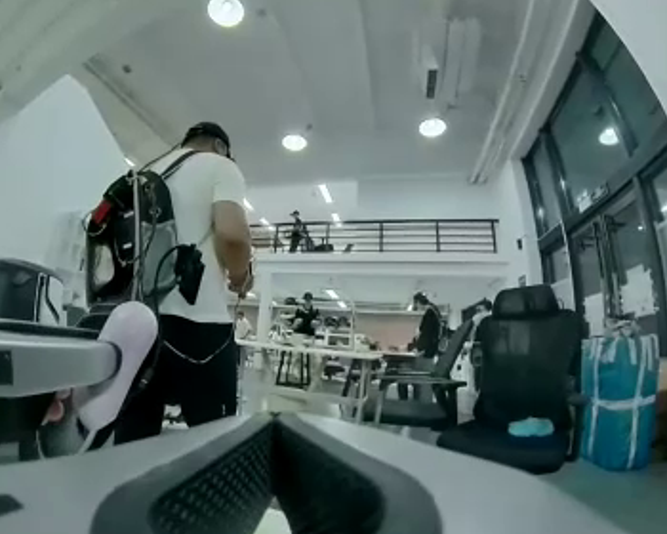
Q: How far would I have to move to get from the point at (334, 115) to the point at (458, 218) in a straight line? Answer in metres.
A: About 3.31 metres
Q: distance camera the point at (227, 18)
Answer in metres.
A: About 2.74 metres
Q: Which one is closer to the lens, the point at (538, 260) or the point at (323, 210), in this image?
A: The point at (538, 260)
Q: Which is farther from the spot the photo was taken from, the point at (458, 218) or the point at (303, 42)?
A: The point at (458, 218)
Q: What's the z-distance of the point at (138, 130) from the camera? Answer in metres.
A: About 4.96 metres
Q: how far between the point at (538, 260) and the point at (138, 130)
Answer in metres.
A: About 8.17 metres
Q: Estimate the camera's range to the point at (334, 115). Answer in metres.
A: About 5.28 metres
